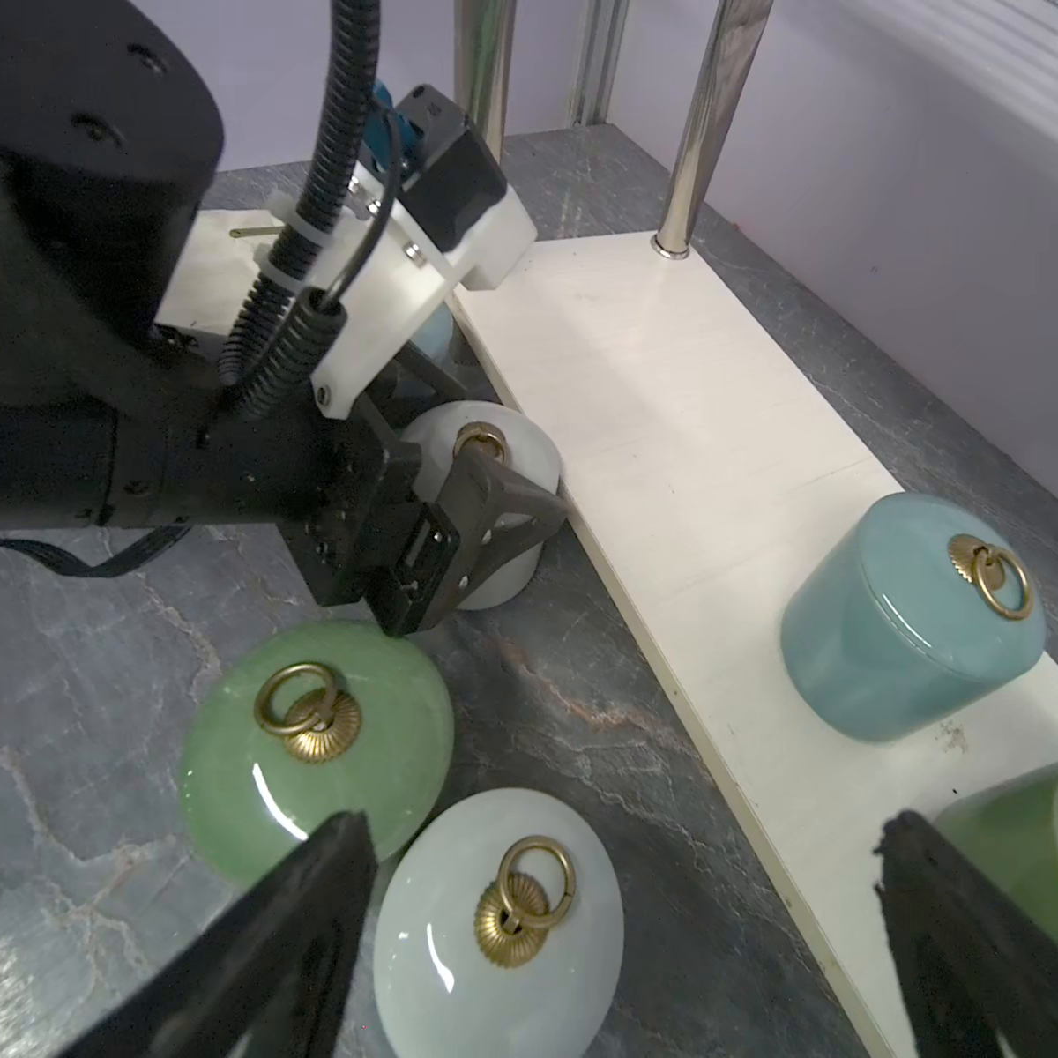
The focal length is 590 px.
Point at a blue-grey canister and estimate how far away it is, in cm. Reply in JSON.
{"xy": [916, 626], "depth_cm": 20.6}
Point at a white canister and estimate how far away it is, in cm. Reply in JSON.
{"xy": [440, 431], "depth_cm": 23.8}
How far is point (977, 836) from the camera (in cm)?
21.3
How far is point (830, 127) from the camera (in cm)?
53.7
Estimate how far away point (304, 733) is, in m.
0.180
